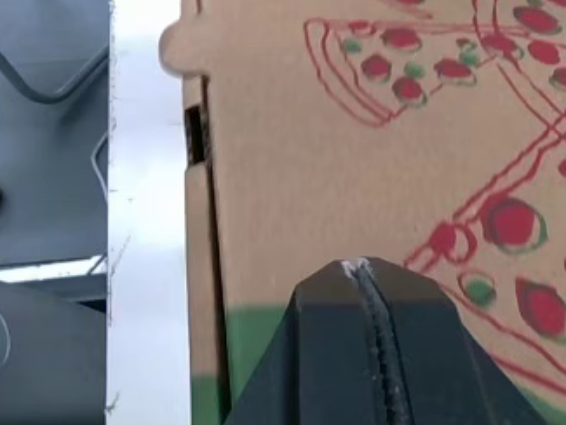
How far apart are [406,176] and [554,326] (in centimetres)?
3.7

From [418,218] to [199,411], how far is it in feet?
0.165

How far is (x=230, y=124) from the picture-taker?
0.132 m

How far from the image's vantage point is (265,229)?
0.389 ft

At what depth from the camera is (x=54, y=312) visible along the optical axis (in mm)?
377

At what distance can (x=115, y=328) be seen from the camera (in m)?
0.191

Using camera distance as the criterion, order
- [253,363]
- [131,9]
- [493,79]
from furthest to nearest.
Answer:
[131,9] → [493,79] → [253,363]

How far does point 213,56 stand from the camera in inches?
5.62

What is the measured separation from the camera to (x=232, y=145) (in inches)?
5.09

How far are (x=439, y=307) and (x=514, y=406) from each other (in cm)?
1.6

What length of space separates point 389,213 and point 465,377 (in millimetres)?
56

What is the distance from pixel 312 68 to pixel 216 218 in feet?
0.138

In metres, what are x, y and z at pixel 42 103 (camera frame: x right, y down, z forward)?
(-0.420, -0.190, 1.200)

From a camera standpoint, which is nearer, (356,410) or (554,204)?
(356,410)

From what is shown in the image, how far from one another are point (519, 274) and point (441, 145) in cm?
3.0

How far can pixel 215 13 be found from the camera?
15.1 centimetres

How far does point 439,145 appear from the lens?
13.2cm

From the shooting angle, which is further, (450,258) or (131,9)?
(131,9)

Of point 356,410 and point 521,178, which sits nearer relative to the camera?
point 356,410

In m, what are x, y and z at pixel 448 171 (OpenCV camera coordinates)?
(0.031, -0.008, 0.128)

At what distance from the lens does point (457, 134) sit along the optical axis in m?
0.134

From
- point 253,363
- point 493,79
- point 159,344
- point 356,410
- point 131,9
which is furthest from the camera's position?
point 131,9

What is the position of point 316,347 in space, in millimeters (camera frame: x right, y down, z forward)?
(3, 14, 71)
